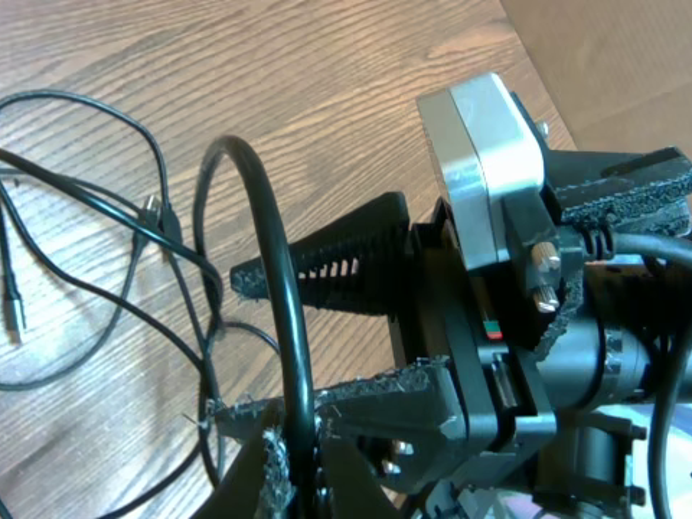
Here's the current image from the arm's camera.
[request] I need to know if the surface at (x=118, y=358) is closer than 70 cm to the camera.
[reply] Yes
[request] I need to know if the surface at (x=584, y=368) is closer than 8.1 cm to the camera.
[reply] No
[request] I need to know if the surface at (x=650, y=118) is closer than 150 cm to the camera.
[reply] Yes
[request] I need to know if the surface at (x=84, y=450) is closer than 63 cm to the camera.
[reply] Yes
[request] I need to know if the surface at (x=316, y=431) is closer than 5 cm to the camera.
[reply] No
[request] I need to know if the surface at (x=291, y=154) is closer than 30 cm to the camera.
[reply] No
